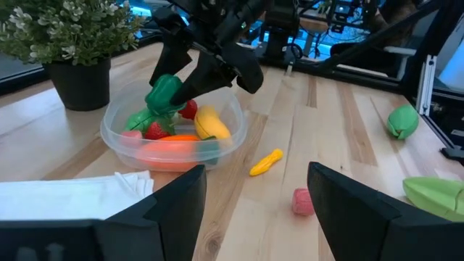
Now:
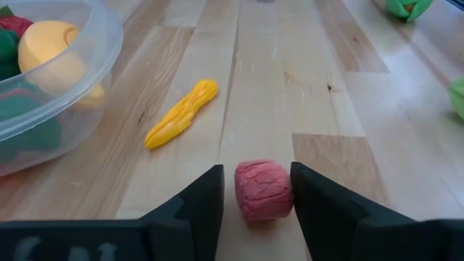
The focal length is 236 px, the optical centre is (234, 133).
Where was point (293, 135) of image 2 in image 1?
hidden
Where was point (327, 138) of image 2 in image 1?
hidden
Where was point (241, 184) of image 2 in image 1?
[297, 195]
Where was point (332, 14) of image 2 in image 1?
[352, 124]
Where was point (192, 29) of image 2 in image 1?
[266, 116]
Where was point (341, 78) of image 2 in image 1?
[349, 164]
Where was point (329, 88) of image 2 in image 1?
[341, 167]
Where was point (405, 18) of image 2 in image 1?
[397, 136]
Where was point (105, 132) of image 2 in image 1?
[228, 162]
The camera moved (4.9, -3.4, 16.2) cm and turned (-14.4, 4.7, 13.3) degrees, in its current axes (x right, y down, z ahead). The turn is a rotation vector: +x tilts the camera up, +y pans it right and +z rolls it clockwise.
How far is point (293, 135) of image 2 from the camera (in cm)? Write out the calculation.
Match in image 1: hidden, so can't triangulate
Estimated depth ≈ 14.9 cm
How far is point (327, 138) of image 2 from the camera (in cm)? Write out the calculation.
Match in image 1: hidden, so can't triangulate
Estimated depth ≈ 14.8 cm
